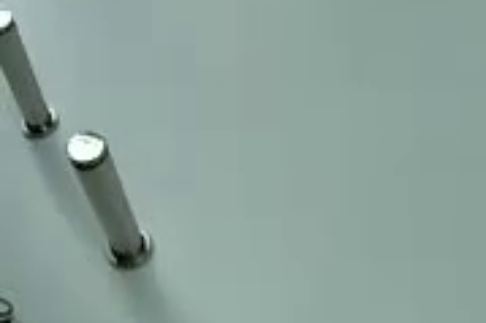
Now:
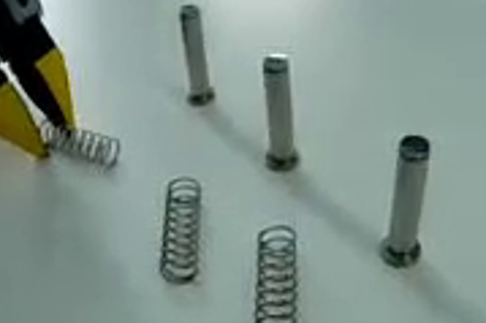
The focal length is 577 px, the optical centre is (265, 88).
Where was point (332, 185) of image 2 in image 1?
[193, 297]
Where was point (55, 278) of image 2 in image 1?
out of view
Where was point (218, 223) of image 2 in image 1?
out of view
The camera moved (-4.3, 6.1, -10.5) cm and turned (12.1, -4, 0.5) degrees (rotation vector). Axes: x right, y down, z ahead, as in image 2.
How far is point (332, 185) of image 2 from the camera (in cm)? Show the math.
Match in image 1: (193, 297)
Lens distortion: too large to triangulate
Depth by eye ≈ 27.3 cm
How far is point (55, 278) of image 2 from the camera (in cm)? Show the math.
Match in image 1: out of view, so can't triangulate
Depth by eye ≈ 23.1 cm
